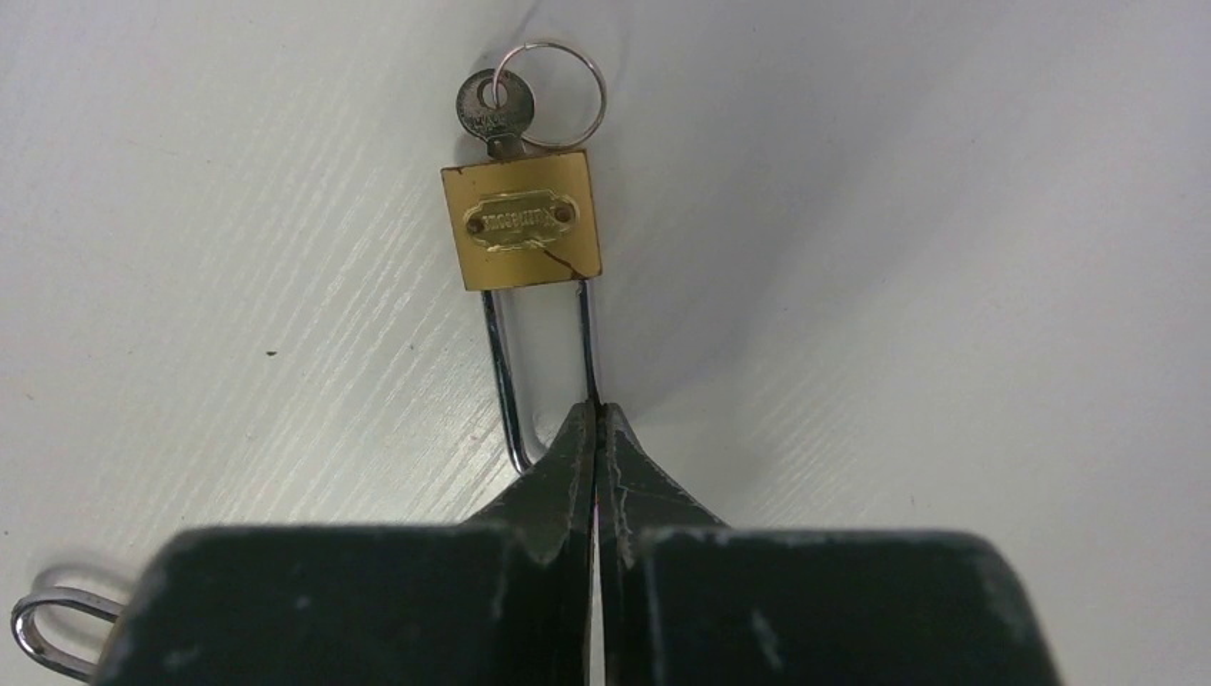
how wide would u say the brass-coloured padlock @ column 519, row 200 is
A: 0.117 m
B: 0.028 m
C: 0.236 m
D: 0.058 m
B
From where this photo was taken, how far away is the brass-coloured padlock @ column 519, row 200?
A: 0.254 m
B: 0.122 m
B
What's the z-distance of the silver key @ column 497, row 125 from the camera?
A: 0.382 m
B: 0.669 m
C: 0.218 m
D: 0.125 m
D
